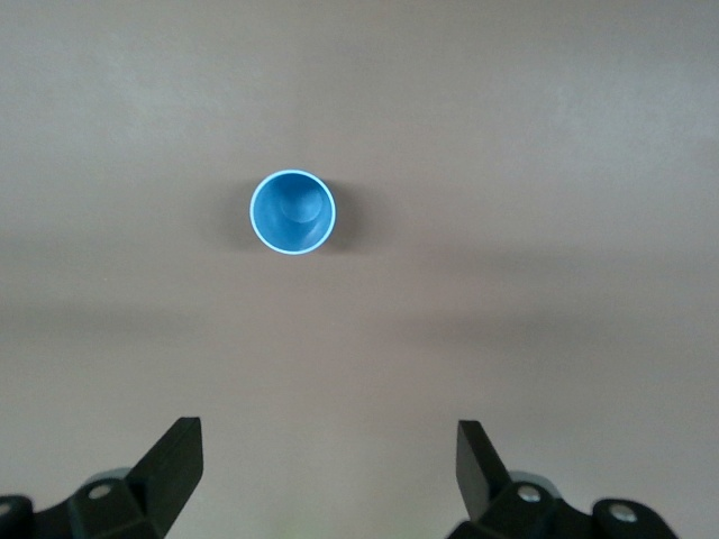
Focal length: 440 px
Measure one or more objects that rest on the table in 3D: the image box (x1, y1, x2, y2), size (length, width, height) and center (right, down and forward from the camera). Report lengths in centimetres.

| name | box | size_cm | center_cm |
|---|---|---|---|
| blue cup | [249, 170, 336, 255] | [8.4, 7.6, 7.9] | [-6.8, -6.3, 46.4] |

